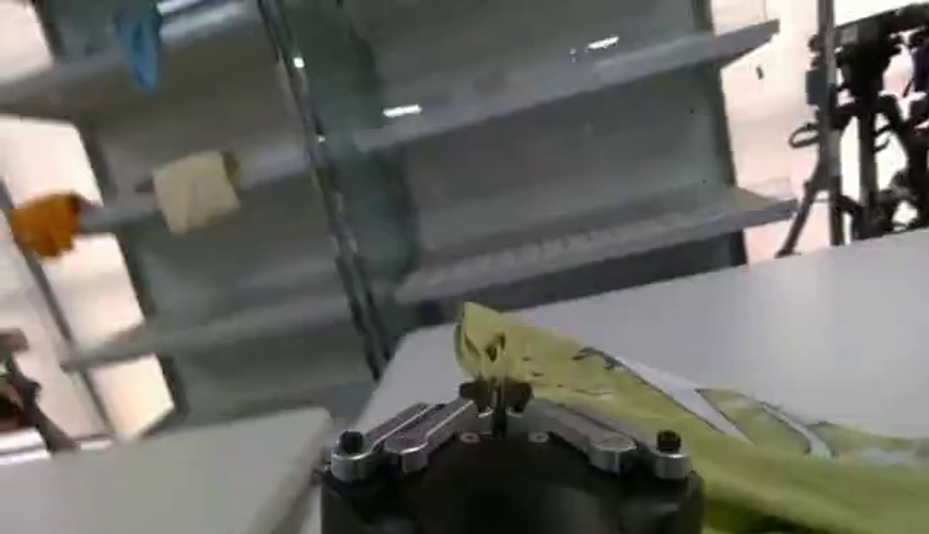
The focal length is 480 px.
**Can you tell whether the cloth at (x=195, y=189) is broader than 10 cm?
Options: Yes | No**
Yes

